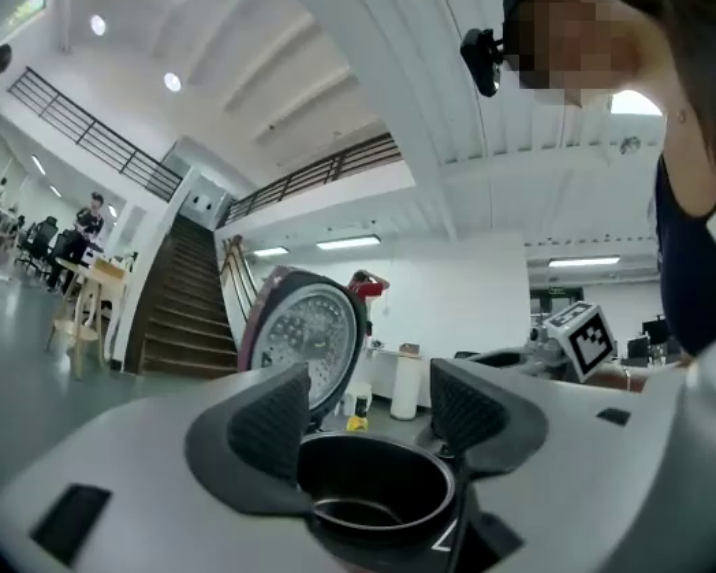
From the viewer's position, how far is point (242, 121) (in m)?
4.256

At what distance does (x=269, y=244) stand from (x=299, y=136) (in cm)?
316.3

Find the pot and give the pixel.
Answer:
(369, 494)

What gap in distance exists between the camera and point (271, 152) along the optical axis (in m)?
5.311

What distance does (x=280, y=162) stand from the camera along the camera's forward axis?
18.873 ft

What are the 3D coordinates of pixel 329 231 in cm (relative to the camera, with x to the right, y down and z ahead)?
(-51.3, -98.3, 361.7)

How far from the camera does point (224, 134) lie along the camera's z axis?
424.1 centimetres

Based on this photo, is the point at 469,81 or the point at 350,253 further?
the point at 350,253

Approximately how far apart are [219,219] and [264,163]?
2183 millimetres

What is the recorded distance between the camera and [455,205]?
232.9 centimetres

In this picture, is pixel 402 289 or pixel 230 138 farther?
pixel 230 138

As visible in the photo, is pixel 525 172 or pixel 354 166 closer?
pixel 525 172

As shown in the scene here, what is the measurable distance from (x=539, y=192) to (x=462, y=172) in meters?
1.059

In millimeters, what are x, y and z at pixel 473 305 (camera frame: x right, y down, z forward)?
(1487, 274, 2451)

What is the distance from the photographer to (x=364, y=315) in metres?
0.450

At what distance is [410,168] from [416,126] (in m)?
0.424

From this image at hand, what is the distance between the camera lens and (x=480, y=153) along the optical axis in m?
1.538

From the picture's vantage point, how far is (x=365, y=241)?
296.2cm
